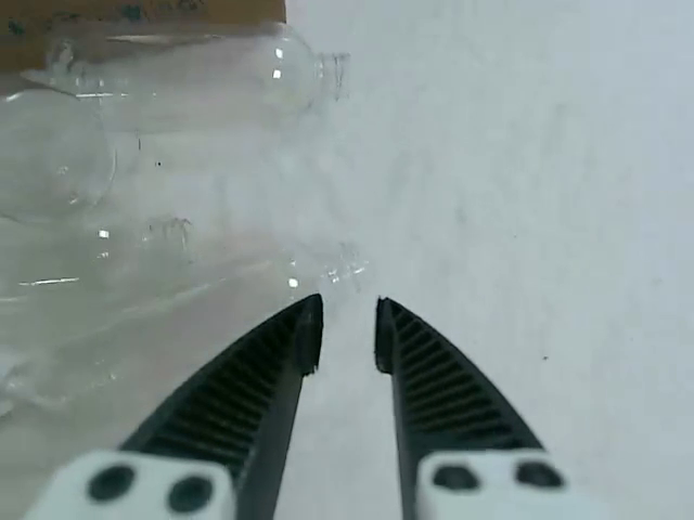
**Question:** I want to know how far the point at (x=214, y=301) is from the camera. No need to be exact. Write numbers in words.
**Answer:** Twenty-one centimetres

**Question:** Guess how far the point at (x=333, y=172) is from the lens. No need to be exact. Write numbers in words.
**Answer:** Twenty-three centimetres

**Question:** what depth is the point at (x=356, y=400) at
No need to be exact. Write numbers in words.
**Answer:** Twenty centimetres

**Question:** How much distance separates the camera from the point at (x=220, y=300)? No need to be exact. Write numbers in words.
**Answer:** Twenty-one centimetres

